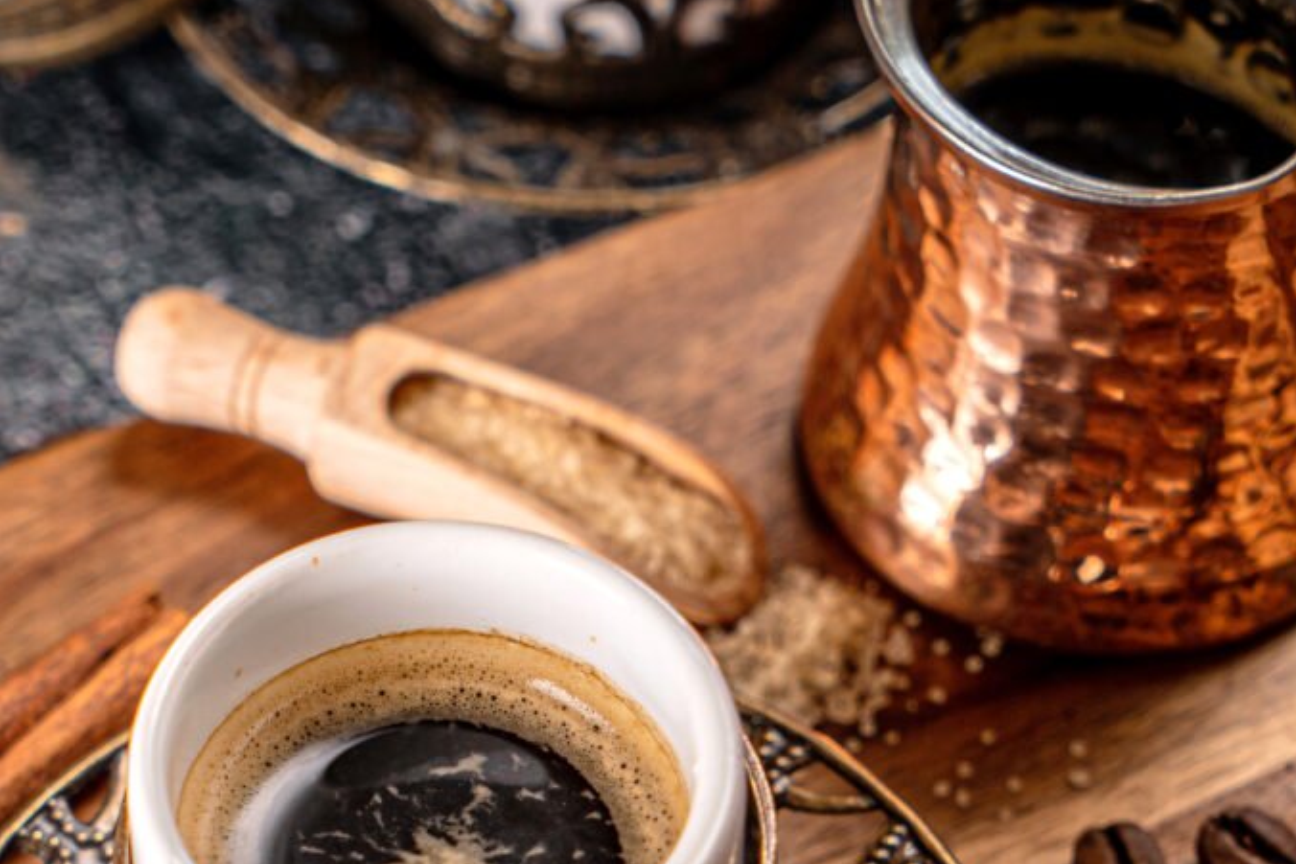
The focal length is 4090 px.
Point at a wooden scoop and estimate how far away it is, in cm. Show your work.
Pixel: (378, 447)
Opposite edges: (119, 330), (765, 550)
Apparent size = √((765 − 119)² + (550 − 330)²) = 682 px
Actual size ≈ 8.1 cm
Distance from the camera = focal length × actual size ÷ apparent size = 4090 × 8.1 ÷ 682 = 48.6 cm
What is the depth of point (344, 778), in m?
0.40
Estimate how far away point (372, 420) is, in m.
0.48
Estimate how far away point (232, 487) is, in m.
0.50
